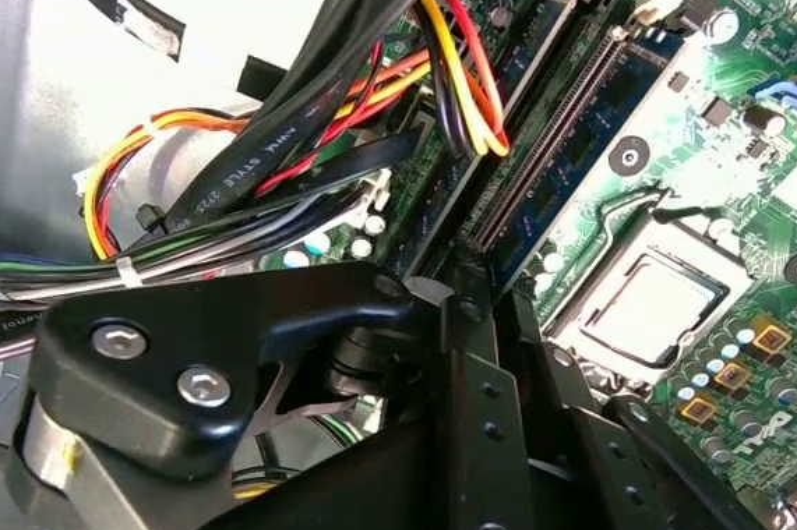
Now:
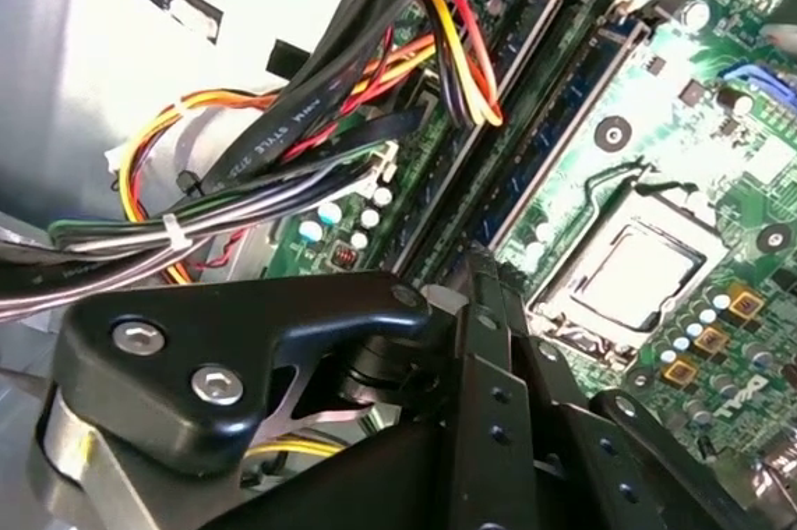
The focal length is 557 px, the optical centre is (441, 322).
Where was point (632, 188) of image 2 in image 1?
[650, 215]
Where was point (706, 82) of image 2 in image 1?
[733, 100]
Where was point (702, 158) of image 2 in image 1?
[727, 181]
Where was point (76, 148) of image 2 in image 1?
[41, 169]
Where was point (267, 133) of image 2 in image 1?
[236, 165]
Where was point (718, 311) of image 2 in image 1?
[740, 345]
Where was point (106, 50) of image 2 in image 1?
[72, 64]
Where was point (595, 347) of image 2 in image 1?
[606, 383]
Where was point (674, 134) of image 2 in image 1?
[697, 156]
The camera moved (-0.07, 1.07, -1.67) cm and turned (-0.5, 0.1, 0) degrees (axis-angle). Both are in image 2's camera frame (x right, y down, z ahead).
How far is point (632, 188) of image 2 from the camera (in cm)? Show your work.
In image 1: (650, 215)
Lens distortion: small
Without the rotation = (650, 215) rotated by (0.5, -0.1, 0) degrees = (649, 210)
Shift in y = 210 - 188 = 22 px
Pixels from centre = 210 - 322 = -112 px
Depth = (focal length × move down - pixels from centre × move ahead) / shift = (557 × 1.07 - (-112) × (-1.67)) / 22 = (595.99 - 187.04) / 22 = 408.95 / 22 = 18.6 cm
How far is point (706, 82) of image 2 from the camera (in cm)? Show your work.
In image 1: (733, 100)
Lens distortion: small
Without the rotation = (733, 100) rotated by (0.5, -0.1, 0) degrees = (733, 95)
Shift in x = 733 - 706 = 27 px
Pixels from centre = 733 - 441 = 292 px
Depth = (focal length × move right - pixels from centre × move ahead) / shift = (557 × (-0.07) - 292 × (-1.67)) / 27 = (-38.99 - (-487.64)) / 27 = 448.65 / 27 = 16.6 cm
